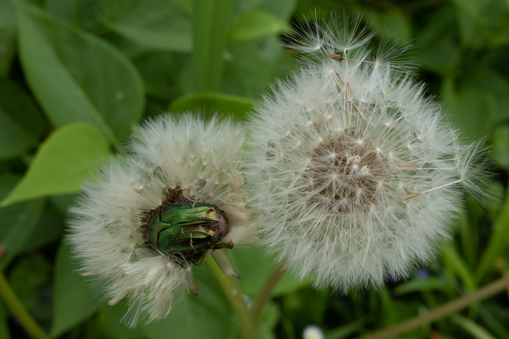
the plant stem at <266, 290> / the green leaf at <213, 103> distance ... 48 mm.
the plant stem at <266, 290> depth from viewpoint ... 113 mm.
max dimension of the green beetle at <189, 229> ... 15 mm.
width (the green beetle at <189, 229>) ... 11 mm.
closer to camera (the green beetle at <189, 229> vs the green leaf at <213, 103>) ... The green beetle.
